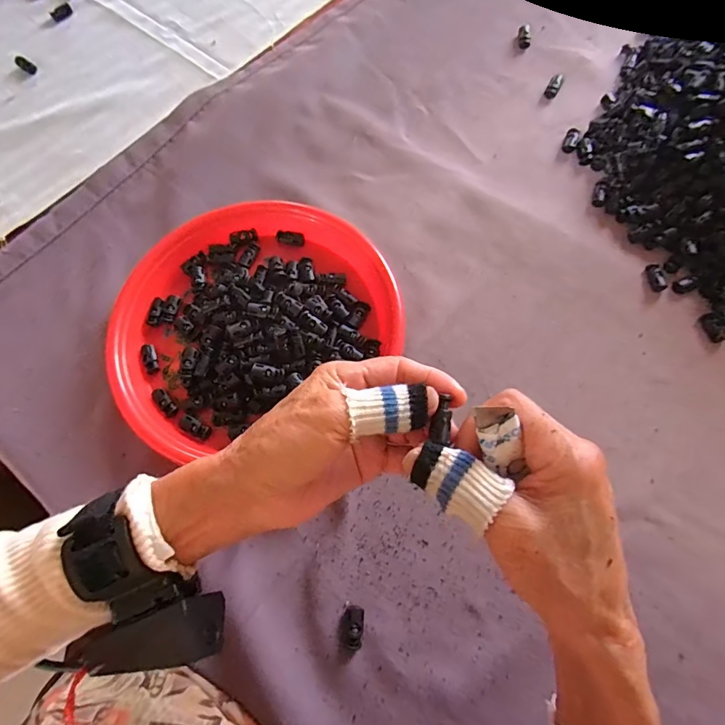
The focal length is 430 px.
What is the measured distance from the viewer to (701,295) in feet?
1.311

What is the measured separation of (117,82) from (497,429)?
2.007 ft

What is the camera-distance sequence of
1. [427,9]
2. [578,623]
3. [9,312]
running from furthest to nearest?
[427,9] → [9,312] → [578,623]

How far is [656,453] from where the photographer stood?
1.187 feet

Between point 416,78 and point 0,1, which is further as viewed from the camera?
point 0,1

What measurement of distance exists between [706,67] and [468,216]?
277 millimetres

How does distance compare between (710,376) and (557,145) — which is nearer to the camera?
(710,376)

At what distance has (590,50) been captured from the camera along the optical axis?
513 millimetres

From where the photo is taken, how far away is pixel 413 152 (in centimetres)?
47.2

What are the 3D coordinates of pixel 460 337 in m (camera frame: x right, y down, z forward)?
(0.091, -0.023, 0.402)

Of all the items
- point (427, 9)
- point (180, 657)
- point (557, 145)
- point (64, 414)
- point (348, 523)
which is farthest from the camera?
point (427, 9)

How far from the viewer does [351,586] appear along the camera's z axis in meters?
0.336

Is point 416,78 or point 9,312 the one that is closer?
point 9,312

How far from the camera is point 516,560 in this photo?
182 mm

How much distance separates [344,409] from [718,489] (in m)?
0.341

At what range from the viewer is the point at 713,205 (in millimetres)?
402

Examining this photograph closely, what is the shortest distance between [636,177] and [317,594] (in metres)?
0.488

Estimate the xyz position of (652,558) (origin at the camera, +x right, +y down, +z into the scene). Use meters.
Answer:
(0.224, 0.151, 0.334)

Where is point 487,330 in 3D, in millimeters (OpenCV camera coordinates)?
(117, -29, 403)

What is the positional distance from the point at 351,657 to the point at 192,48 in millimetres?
679

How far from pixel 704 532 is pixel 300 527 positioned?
31.9 centimetres

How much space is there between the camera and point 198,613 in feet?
0.759

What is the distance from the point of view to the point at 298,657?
319 millimetres
